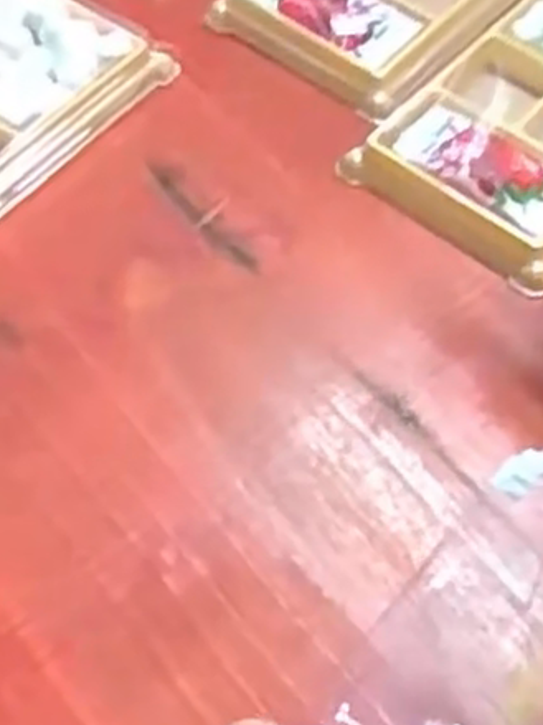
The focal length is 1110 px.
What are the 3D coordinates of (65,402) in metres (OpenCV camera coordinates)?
(-0.060, 0.012, 0.326)

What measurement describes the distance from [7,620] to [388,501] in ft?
0.34

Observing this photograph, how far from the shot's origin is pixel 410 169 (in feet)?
1.16

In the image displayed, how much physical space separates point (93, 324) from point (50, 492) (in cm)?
5.7

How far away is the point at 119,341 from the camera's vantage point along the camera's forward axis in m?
0.34

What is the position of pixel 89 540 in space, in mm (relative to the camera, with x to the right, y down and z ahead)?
(-48, 48, 299)

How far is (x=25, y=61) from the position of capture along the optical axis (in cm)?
38.8

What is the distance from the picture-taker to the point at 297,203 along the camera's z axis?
359mm

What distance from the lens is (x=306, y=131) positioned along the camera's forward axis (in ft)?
1.23

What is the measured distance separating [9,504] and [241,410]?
6.9 cm

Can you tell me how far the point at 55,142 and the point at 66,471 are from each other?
0.12 meters

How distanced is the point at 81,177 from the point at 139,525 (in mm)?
133

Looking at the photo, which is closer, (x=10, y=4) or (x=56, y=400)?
(x=56, y=400)

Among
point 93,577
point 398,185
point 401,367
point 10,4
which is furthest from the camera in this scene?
point 10,4

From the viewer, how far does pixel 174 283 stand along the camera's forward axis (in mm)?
346

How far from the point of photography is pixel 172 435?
31.7cm

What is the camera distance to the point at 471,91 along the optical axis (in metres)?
0.38

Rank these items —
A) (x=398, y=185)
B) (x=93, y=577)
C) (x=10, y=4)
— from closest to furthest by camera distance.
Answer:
(x=93, y=577) < (x=398, y=185) < (x=10, y=4)

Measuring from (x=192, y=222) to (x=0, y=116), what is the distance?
0.233ft

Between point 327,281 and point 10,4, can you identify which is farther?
point 10,4

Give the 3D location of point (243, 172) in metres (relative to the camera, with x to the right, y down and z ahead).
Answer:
(-0.009, -0.062, 0.367)

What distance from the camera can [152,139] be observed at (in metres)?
0.39

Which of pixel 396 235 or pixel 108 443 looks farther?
pixel 396 235
